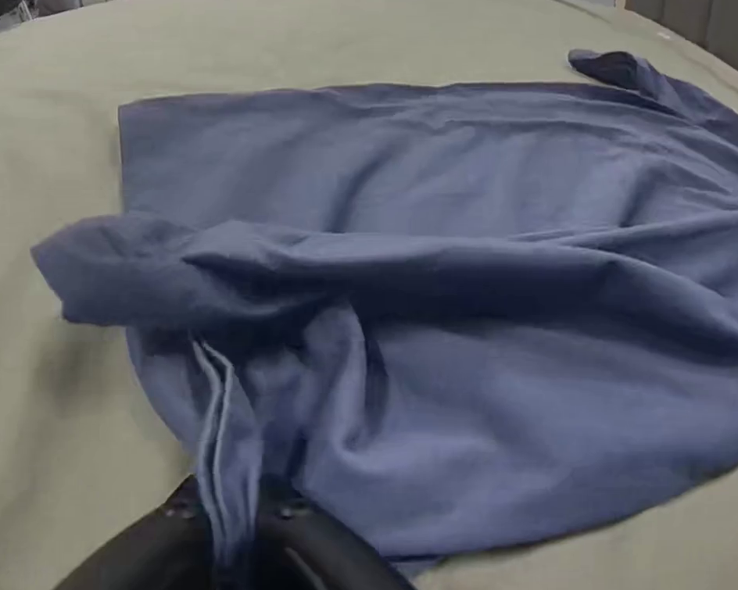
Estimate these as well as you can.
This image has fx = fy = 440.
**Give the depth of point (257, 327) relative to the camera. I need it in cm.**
I'd estimate 13.4 cm.

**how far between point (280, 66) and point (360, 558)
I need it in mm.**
~373 mm

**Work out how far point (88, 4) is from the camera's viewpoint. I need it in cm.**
The camera is 176.6 cm from point (88, 4).

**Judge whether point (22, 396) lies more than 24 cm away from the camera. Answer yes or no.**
no

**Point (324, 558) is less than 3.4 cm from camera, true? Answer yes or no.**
no

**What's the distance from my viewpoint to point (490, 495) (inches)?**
It's about 4.6 in away.

